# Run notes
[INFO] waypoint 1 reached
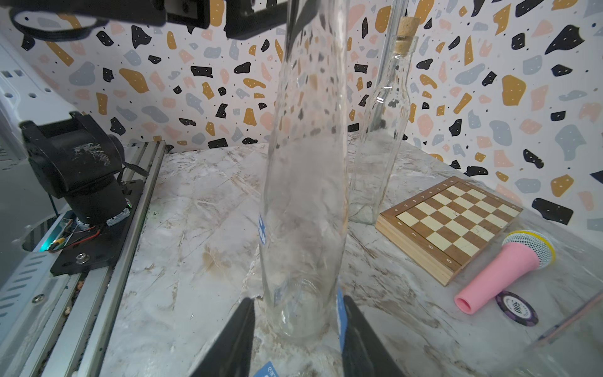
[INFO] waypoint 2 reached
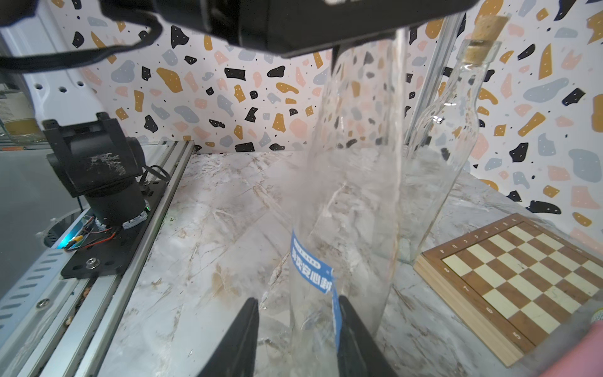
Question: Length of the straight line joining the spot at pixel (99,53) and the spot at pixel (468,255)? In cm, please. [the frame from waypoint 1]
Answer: 80.3 centimetres

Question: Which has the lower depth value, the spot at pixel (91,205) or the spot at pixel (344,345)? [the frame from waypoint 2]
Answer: the spot at pixel (344,345)

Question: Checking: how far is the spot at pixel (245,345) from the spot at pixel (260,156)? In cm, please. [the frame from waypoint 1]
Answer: 50.0 centimetres

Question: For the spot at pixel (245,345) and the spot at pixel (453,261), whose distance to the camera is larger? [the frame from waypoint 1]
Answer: the spot at pixel (453,261)

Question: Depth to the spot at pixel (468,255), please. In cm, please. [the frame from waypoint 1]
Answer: 28.6 centimetres

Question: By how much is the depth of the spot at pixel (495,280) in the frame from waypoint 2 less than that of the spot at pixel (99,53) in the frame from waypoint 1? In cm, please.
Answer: 22.2 centimetres

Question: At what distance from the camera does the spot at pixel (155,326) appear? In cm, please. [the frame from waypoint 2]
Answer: 22.8 centimetres

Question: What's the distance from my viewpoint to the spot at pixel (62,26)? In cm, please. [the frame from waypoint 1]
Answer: 44.3 centimetres

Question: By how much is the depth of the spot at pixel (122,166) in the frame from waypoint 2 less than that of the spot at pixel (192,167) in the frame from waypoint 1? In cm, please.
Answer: 22.6 centimetres

